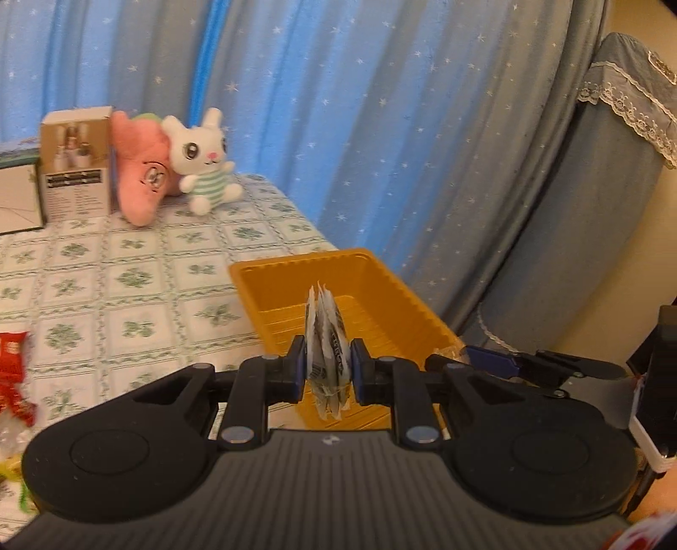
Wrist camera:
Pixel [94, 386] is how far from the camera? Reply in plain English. Measured from the camera, pixel [94, 386] is 23.8 centimetres away.
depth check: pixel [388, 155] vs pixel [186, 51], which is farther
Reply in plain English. Between pixel [186, 51] and pixel [388, 155], the one that lies farther from the camera is pixel [388, 155].
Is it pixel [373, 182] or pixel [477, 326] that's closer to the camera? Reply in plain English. Of pixel [373, 182] and pixel [477, 326], the camera is closer to pixel [373, 182].
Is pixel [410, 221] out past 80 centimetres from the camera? Yes.
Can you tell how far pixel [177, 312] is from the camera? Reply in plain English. Measured from the camera, pixel [177, 312] is 35.5 centimetres away.
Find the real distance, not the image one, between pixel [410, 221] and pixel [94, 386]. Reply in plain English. As the crow flies, pixel [410, 221] to pixel [94, 386] is 106.9 centimetres.
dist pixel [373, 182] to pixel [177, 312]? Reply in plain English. Going straight from pixel [373, 182] to pixel [177, 312] covers 69.7 centimetres.
